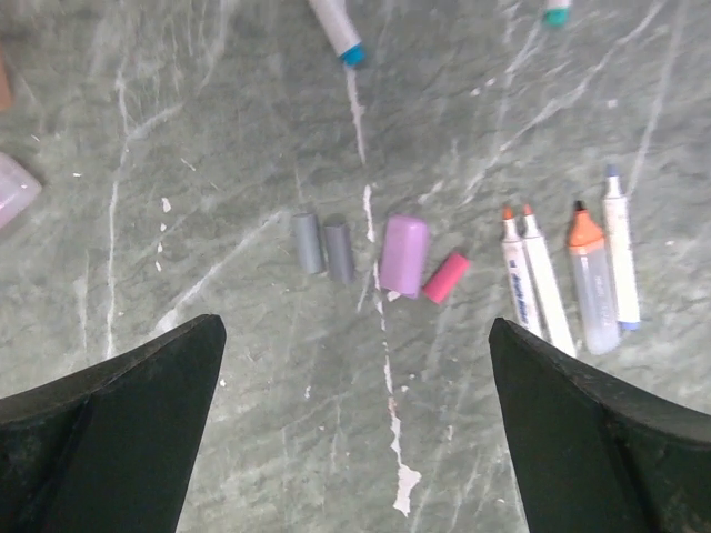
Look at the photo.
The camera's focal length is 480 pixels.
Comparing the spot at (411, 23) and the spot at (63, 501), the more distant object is the spot at (411, 23).
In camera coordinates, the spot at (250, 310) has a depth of 0.26m.
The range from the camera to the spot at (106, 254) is 0.23m.
